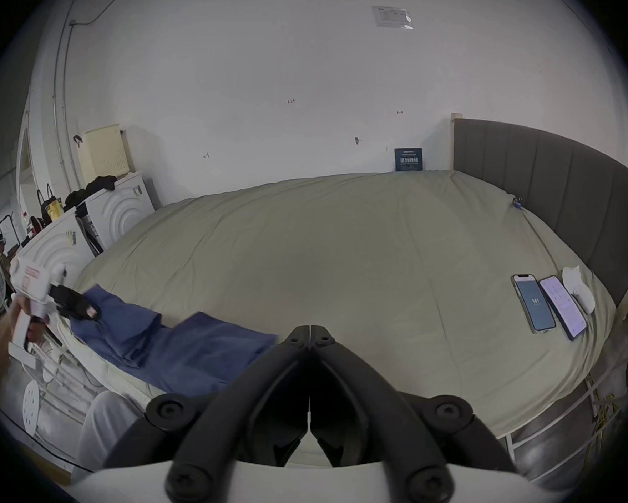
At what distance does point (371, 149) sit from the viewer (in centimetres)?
107.3

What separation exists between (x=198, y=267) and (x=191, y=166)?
1.140 metres

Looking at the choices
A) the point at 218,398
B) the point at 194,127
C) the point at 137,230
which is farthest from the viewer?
the point at 194,127

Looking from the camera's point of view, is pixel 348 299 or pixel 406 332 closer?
pixel 406 332

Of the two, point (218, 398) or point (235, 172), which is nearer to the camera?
point (218, 398)

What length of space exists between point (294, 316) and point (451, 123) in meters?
1.350

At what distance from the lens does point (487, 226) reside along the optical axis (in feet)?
1.440

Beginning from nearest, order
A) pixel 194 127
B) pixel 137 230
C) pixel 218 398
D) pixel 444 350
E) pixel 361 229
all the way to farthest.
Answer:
pixel 218 398
pixel 444 350
pixel 361 229
pixel 137 230
pixel 194 127

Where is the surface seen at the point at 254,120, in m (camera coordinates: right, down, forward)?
(-0.359, -0.790, 1.030)

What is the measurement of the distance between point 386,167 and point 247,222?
2.963ft

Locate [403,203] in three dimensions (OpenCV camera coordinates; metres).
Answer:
(0.309, -0.163, 0.639)

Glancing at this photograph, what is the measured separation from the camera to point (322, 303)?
0.360 metres

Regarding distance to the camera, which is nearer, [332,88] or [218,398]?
[218,398]

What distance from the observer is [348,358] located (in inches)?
3.11

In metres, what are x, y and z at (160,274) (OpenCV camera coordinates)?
(-0.467, 0.074, 0.501)

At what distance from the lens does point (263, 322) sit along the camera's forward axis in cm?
34.0

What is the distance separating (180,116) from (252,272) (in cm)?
138.5

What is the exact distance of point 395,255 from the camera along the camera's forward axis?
16.98 inches

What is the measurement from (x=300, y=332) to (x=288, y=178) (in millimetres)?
1244

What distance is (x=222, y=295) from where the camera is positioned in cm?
40.4

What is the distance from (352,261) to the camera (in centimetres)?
44.1

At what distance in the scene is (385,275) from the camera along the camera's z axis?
1.277ft

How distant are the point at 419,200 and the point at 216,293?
682 millimetres
